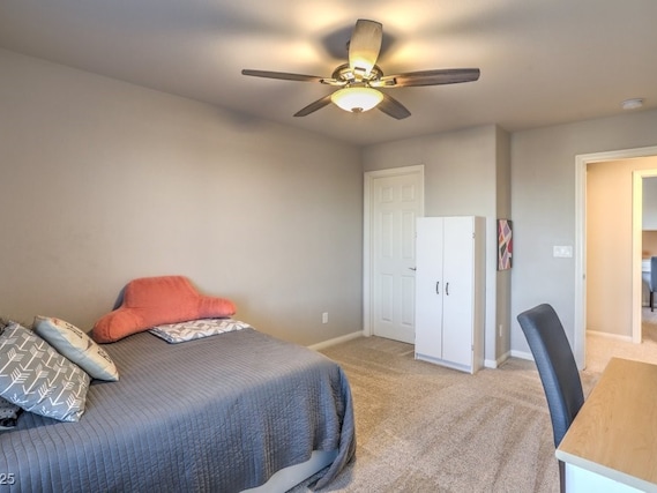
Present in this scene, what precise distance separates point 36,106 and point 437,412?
3412 mm

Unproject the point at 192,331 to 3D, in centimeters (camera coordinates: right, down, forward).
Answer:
(-92, 57, 245)

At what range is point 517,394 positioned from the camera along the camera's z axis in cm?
305

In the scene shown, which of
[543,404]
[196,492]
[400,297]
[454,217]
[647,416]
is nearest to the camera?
[647,416]

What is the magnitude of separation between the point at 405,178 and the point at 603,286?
2.88 meters

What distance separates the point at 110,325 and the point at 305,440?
145 centimetres

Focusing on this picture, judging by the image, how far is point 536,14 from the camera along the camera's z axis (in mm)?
1863

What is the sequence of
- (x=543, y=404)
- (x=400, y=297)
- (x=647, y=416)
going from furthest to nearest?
(x=400, y=297) → (x=543, y=404) → (x=647, y=416)

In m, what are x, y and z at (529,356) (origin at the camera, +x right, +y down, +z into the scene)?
(2.09, 1.14, 3.90)

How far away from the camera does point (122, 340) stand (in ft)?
7.68

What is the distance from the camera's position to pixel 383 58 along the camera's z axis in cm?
232

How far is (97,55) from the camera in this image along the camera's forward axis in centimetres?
228

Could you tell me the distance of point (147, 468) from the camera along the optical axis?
130 centimetres

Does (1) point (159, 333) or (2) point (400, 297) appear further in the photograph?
(2) point (400, 297)

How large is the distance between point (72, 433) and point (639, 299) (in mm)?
5527

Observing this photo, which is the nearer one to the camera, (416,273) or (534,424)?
(534,424)

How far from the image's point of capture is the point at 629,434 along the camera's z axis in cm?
108

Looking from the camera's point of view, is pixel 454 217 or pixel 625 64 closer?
pixel 625 64

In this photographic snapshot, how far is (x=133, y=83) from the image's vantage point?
270cm

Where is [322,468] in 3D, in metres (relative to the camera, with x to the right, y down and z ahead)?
(-0.03, 1.23, 2.04)

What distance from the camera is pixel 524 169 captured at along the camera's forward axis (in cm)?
392

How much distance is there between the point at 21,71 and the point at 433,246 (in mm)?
3503

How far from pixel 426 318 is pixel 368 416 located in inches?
57.1
